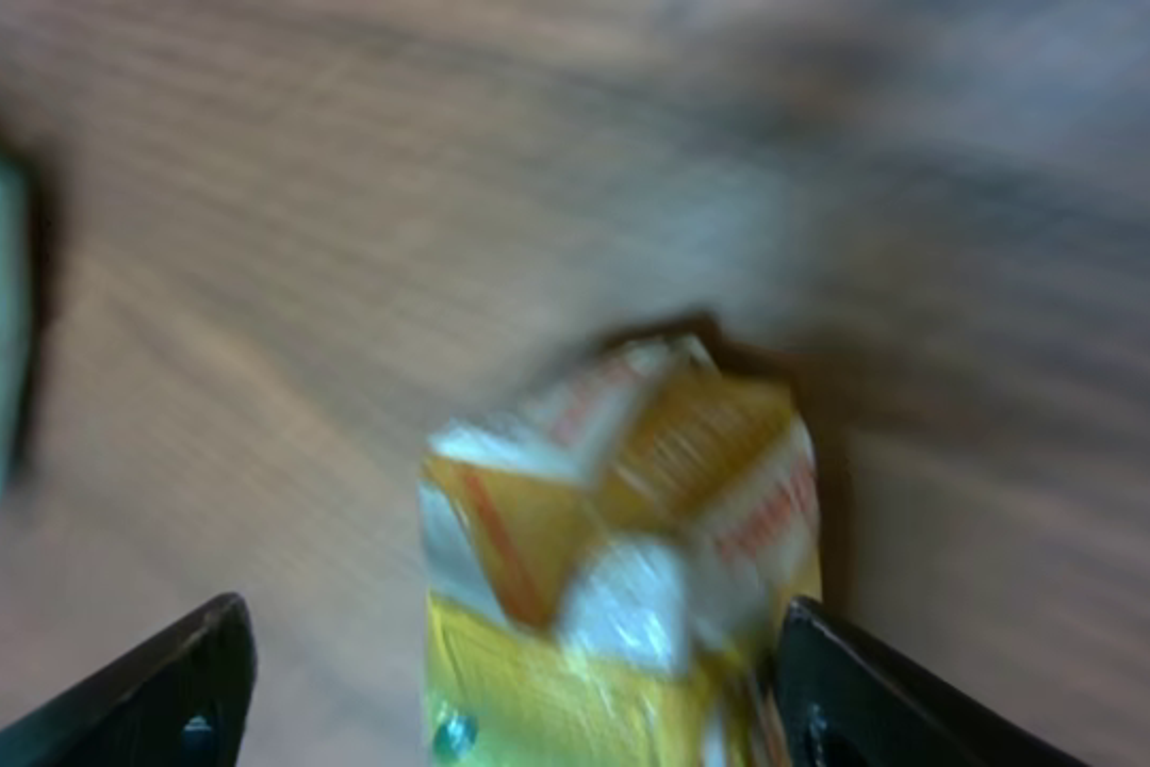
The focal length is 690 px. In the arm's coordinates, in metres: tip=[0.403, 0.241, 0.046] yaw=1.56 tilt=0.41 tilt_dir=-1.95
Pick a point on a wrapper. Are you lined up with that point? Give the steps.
Wrapper: at (618, 497)
Where the gripper would land: (509, 634)
Offset right in the picture: about 0.012 m
Offset up in the picture: about 0.020 m
Picture right, in the arm's axes = (cos(yaw), sin(yaw)) = (cos(1.56), sin(1.56)) = (0.011, 1.000)
Picture up, in the arm's axes = (-sin(yaw), cos(yaw)) = (-1.000, 0.011)
Move = offset right * picture right + offset up * picture up = 0.012 * (0.011, 1.000) + 0.020 * (-1.000, 0.011) = (-0.020, 0.012) m
Goal = tip + move = (0.403, 0.241) + (-0.020, 0.012) = (0.383, 0.253) m
Distance to move = sqrt((-0.020)^2 + 0.012^2) = 0.023 m
Lined up (within 0.02 m)? 0.023 >= 0.02, so no
